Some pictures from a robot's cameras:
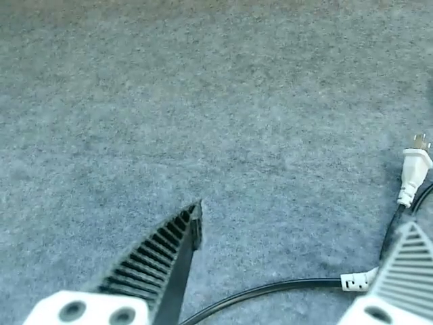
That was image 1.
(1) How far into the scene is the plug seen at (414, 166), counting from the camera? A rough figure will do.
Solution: 20 cm
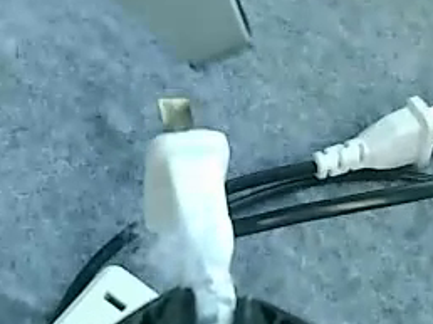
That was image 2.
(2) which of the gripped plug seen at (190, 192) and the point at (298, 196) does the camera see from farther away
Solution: the point at (298, 196)
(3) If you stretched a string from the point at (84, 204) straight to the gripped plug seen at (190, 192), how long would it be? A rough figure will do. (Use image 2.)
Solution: 10 cm
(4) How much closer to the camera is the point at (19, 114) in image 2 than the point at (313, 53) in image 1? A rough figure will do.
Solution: 5 cm
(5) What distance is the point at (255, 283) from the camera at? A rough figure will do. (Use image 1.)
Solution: 20 cm
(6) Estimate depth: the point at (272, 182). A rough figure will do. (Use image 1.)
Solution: 23 cm
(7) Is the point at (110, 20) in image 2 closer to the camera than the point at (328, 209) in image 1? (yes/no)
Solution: no
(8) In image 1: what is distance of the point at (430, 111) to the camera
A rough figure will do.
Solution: 24 cm
